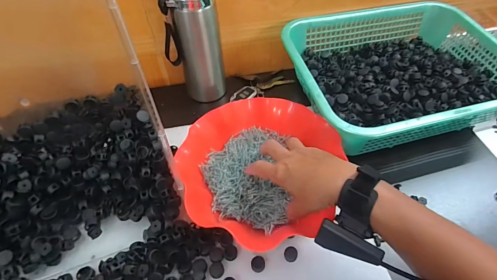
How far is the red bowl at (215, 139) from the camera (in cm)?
42.7
